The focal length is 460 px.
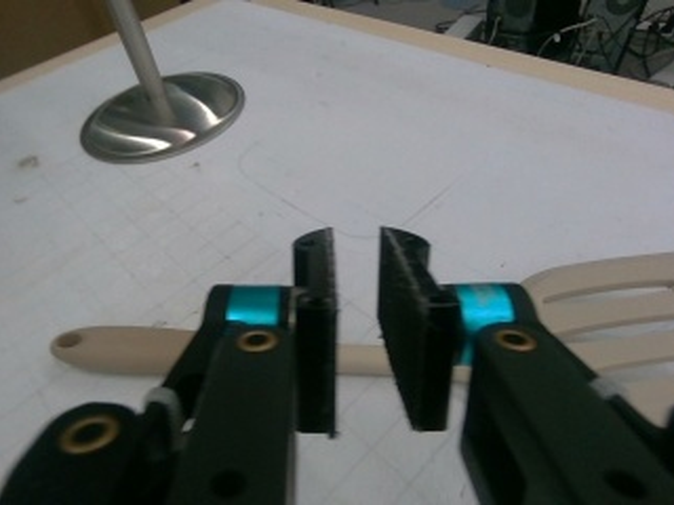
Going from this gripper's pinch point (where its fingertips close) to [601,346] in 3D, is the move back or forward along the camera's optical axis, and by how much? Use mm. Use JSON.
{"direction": "forward", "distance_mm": 72}

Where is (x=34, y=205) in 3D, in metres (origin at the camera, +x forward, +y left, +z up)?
(0.328, 0.226, 0.036)

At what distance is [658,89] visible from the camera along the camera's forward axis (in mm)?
351

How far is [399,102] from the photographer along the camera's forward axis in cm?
37.3

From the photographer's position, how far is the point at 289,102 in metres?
0.393

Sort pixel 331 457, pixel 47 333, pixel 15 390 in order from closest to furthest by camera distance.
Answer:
pixel 331 457 → pixel 15 390 → pixel 47 333

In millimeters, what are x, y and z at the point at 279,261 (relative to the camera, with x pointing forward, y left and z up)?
(264, 34, -5)

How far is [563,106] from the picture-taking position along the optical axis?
34.6cm

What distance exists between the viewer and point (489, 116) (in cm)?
34.6

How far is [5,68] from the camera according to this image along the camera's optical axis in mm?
1578

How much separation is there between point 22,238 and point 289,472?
1.089 ft

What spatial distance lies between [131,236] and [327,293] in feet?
0.828

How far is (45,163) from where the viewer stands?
0.366 m

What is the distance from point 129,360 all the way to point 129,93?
0.314 meters

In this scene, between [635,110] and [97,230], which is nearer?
[97,230]

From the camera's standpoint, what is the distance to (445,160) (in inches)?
12.36

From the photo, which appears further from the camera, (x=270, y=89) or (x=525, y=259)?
(x=270, y=89)

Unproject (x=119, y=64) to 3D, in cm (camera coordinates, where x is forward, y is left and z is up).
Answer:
(49.4, 24.3, 21.1)

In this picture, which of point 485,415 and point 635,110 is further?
point 635,110

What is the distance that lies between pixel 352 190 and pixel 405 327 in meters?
0.224

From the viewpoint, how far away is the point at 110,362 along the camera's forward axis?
8.36 inches

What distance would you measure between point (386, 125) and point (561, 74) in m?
0.156

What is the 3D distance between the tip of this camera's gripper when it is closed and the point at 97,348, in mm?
159

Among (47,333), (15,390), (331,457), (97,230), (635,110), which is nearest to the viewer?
(331,457)

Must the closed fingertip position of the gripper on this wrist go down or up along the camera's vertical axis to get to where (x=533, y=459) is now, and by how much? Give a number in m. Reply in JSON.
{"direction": "down", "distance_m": 0.017}

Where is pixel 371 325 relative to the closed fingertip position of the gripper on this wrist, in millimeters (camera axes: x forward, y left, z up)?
(117, -15, -30)

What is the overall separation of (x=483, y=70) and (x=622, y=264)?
246mm
